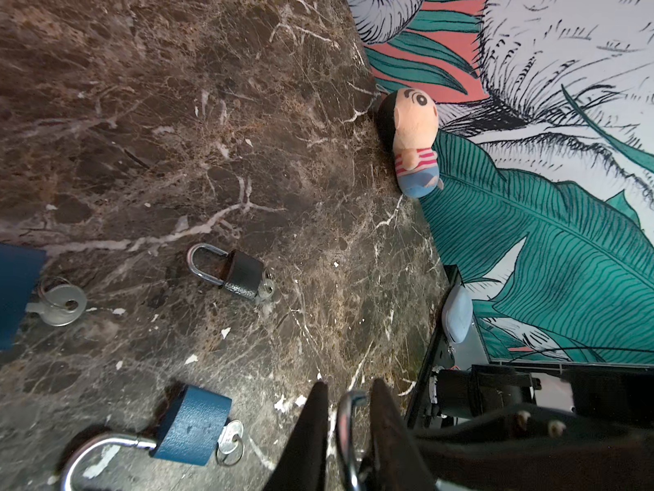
gripper right or left of the small black padlock near (x=243, y=278)?
right
How do I get the small black padlock near (x=243, y=278) to the location of the open-shackled blue padlock near (x=196, y=432)? Answer in camera directions: left/right, up/down, forward/back. No need to be exact.
left: 12 millimetres, down: 84 millimetres, back: 47 millimetres
